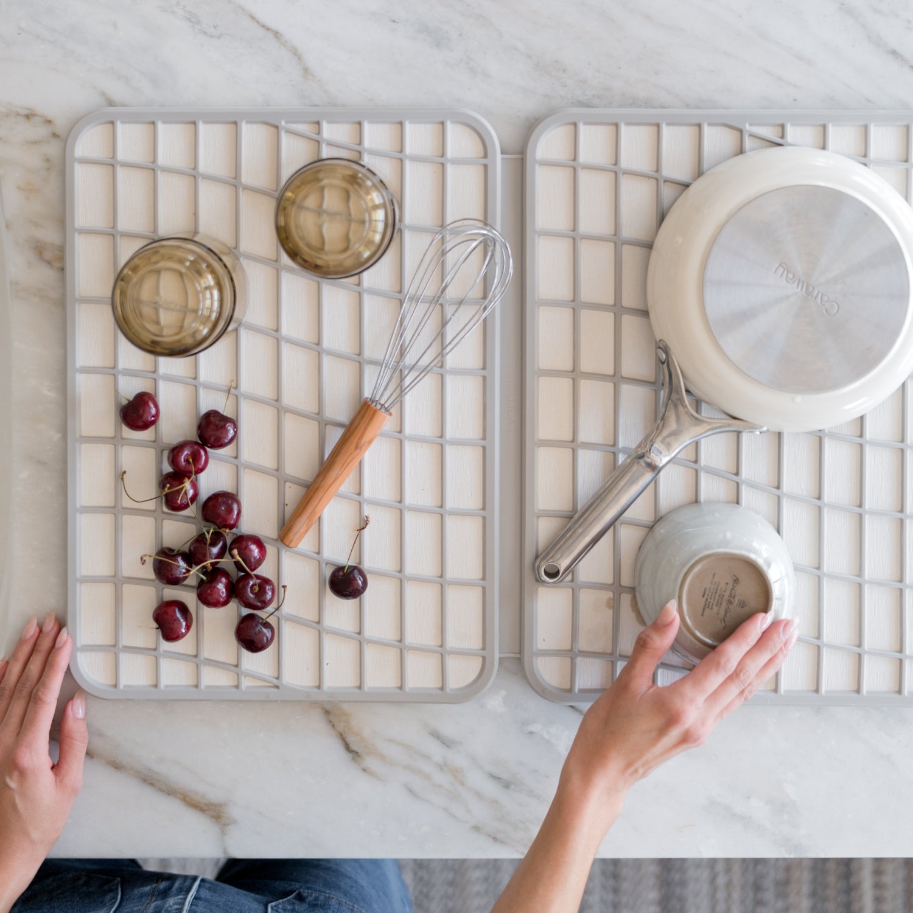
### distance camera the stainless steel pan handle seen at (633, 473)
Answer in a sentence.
From where the picture was taken, the stainless steel pan handle seen at (633, 473) is about 80.3 cm away.

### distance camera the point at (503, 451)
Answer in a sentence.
From where the picture was taken, the point at (503, 451) is about 83.9 cm away.

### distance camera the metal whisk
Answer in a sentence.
From where the picture was taken, the metal whisk is about 82.4 cm away.

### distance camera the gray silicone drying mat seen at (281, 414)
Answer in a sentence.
From where the picture was taken, the gray silicone drying mat seen at (281, 414) is about 82.8 cm away.

